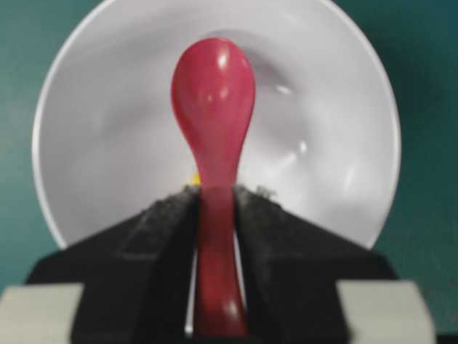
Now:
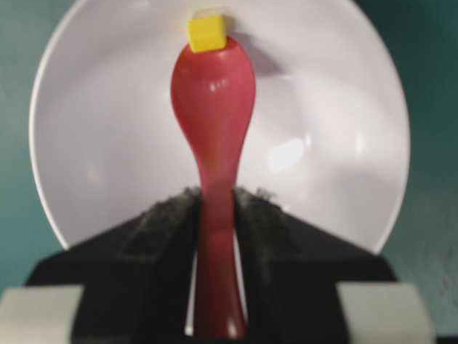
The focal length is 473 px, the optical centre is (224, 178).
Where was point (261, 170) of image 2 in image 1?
[253, 176]
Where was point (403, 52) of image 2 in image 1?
[393, 83]
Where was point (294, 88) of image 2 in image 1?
[293, 98]
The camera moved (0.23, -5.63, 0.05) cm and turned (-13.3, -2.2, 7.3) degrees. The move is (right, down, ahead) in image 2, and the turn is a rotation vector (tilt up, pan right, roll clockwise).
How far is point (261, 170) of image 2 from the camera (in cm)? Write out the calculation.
Match in image 1: (253, 176)
Lens distortion: small
Corrected for the turn = (253, 176) rotated by (13.3, 2.2, -7.3) degrees = (265, 59)
Shift in y = 59 - 170 = -111 px
Pixels from centre = 59 - 178 = -119 px
Depth = (focal length * move down - pixels from centre * move ahead) / shift = (473 * (-5.63) - (-119) * 0.05) / (-111) = (-2662.99 - (-5.95)) / (-111) = -2657.04 / (-111) = 23.9 cm
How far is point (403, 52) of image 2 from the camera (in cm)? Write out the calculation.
Match in image 1: (393, 83)
Lens distortion: small
Corrected for the turn = (393, 83) rotated by (13.3, 2.2, -7.3) degrees = (407, -66)
Shift in y = -66 - 52 = -118 px
Pixels from centre = -66 - 178 = -244 px
Depth = (focal length * move down - pixels from centre * move ahead) / shift = (473 * (-5.63) - (-244) * 0.05) / (-118) = (-2662.99 - (-12.2)) / (-118) = -2650.79 / (-118) = 22.5 cm
